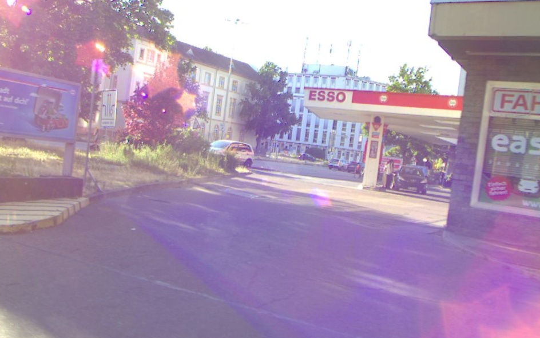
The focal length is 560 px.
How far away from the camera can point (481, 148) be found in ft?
37.3

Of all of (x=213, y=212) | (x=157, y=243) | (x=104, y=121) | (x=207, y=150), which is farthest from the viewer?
(x=104, y=121)

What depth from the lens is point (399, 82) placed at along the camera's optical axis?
56.7 metres

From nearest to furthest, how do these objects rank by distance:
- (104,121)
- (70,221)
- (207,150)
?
(70,221) → (207,150) → (104,121)

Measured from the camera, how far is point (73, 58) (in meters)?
18.4

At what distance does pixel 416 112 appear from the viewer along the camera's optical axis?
25.4 m

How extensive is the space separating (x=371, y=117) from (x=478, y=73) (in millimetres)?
16904

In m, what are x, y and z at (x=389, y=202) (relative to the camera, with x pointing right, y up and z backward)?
(4.16, -1.13, -20.25)

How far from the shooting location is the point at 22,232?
625cm

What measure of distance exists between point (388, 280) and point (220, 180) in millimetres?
14010

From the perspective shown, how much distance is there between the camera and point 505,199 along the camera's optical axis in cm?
1121

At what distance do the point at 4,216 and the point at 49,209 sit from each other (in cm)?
80

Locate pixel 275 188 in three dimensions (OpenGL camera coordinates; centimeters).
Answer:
(16, -65, -2032)

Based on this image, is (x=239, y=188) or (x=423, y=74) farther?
(x=423, y=74)

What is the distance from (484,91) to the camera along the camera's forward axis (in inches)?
450

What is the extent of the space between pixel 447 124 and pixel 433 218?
44.4 feet

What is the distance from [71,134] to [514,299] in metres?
6.57

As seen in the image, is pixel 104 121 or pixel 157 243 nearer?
pixel 157 243

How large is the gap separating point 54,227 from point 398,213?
11.4 meters

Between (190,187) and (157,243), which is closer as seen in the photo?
(157,243)

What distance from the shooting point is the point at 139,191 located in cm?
1210

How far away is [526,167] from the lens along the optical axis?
11.3m

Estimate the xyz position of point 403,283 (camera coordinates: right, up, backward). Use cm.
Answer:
(148, -124, -649)
